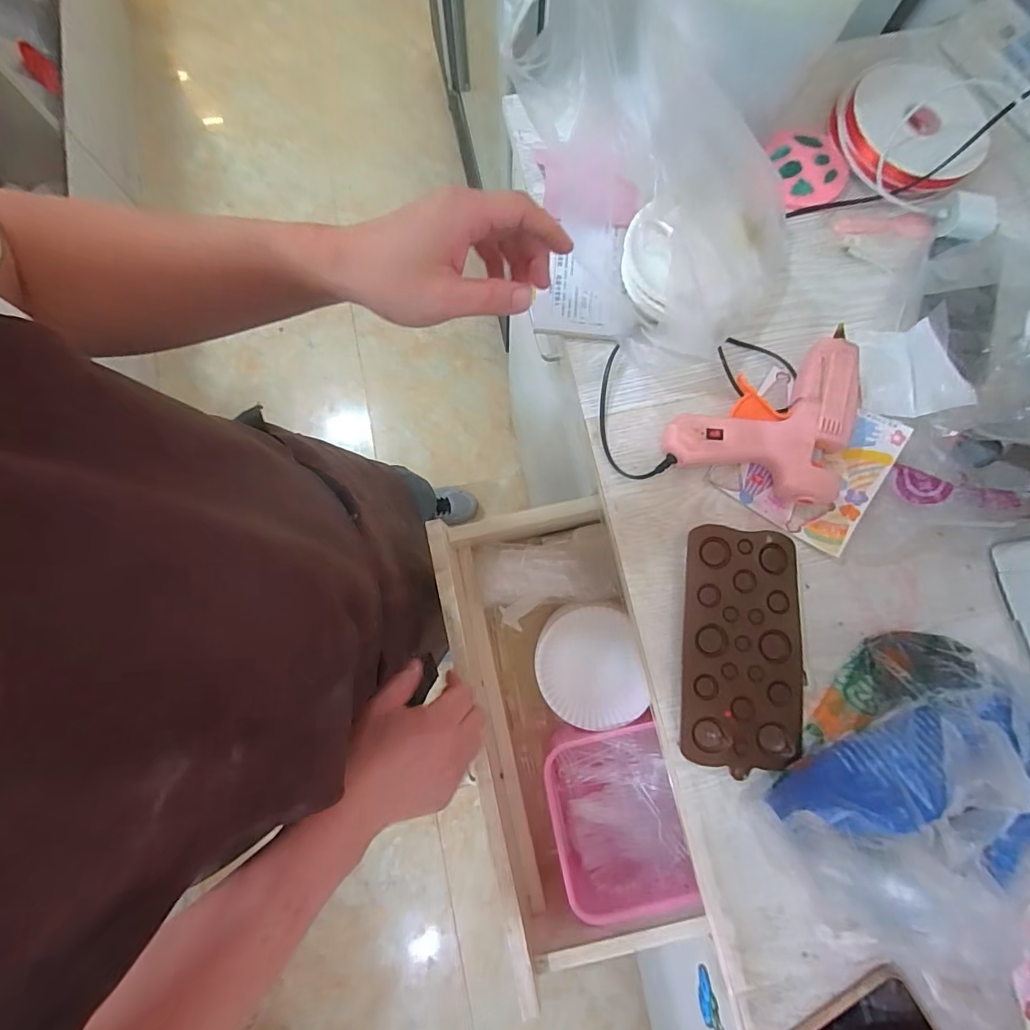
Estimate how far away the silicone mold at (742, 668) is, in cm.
44.6
